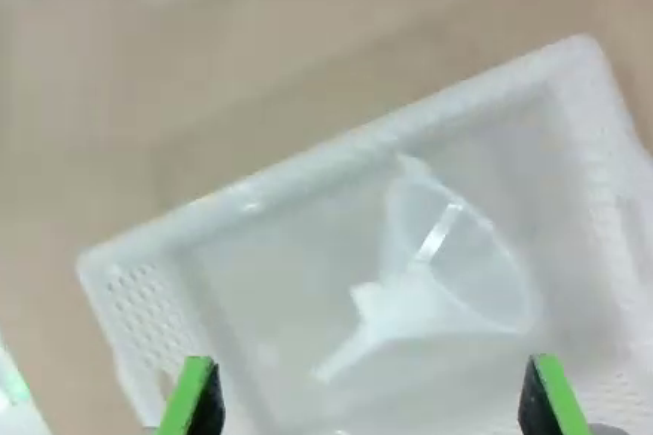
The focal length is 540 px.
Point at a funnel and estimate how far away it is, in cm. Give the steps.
Position in the image: (450, 281)
Edge pixels: (380, 274), (523, 332)
Apparent span = √((523 - 380)² + (332 - 274)²) = 154 px
Real span ≈ 9.9 cm
Depth = focal length × real span / apparent span = 540 × 9.9 / 154 = 34.7 cm
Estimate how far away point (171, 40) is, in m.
0.324
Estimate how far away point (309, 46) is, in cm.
31.4
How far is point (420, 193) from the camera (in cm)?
32.0
